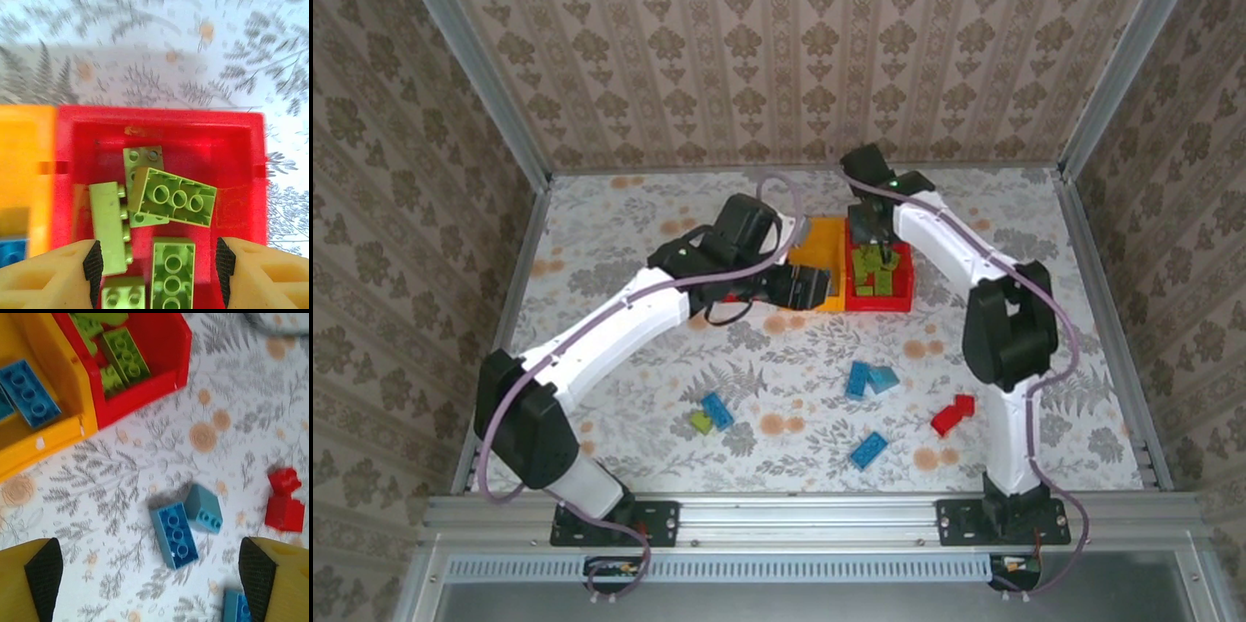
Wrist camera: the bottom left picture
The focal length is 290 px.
Input: What's the sideways correction so the jaws line up with the blue brick at (235, 609)?
Output: 9.6 centimetres right to line up with the blue brick at (235, 609).
Input: how far away is the blue brick at (235, 609) from the camera in this shot
Output: Close to 30.7 centimetres.
Input: how about the blue brick at (235, 609), up or down from the gripper's centerline in the gripper cam?
Output: The gripper should go down.
